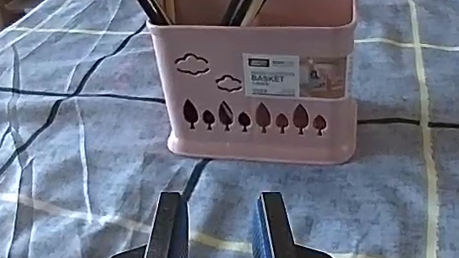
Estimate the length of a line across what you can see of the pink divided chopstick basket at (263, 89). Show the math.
Actual span ≈ 13.8 cm
Opposite edges: (155, 54), (352, 54)
Apparent span = 352 - 155 = 197 px
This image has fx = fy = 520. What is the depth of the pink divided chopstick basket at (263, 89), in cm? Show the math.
Distance from the camera = focal length × actual span / apparent span = 520 × 13.8 / 197 = 36.4 cm
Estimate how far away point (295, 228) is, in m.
0.323
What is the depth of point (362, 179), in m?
0.351
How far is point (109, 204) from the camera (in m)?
0.358
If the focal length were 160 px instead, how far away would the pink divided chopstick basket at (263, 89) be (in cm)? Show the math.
Distance from the camera = focal length × actual span / apparent span = 160 × 13.8 / 197 = 11.2 cm
